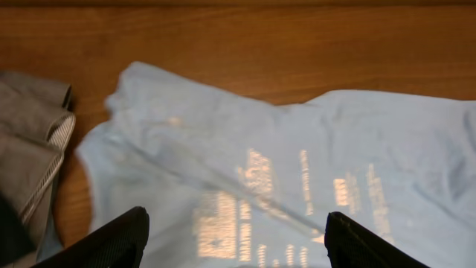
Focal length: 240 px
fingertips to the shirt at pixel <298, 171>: 11.5 in
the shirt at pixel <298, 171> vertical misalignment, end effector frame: 5.6 in down
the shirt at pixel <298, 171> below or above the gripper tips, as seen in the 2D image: above
